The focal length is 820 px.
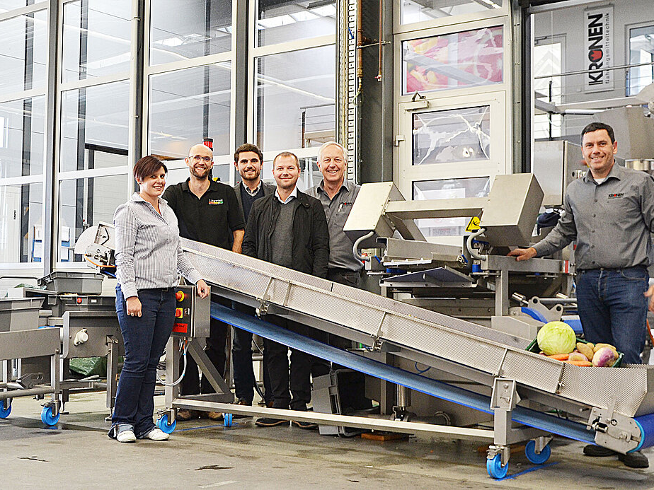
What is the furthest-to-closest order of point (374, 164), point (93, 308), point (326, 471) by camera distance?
point (374, 164), point (93, 308), point (326, 471)

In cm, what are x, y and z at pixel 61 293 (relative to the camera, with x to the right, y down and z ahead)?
(-177, 33, 544)

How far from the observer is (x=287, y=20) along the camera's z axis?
283 inches

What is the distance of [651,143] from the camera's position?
5233 millimetres

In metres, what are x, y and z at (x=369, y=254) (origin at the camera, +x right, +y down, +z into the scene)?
(0.25, 0.06, 4.79)

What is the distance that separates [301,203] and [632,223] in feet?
5.59

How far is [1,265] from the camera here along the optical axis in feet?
30.0

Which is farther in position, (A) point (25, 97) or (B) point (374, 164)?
(A) point (25, 97)

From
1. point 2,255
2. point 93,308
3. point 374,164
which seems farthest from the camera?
point 2,255

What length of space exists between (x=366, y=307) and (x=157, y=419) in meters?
1.46

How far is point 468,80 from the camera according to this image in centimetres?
641

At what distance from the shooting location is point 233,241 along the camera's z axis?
15.6 ft

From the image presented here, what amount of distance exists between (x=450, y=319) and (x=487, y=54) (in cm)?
343

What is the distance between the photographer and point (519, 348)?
3296mm

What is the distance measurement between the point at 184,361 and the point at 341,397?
0.88 metres

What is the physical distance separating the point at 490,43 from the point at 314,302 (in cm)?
343

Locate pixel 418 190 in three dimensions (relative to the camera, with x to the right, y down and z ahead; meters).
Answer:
(0.75, -0.44, 6.65)

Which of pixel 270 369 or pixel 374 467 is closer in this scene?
pixel 374 467

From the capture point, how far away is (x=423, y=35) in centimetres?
662

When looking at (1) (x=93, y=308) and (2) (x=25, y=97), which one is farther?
(2) (x=25, y=97)

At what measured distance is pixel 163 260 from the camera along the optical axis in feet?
13.0

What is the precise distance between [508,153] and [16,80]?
6.04 m

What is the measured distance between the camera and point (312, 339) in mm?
4140
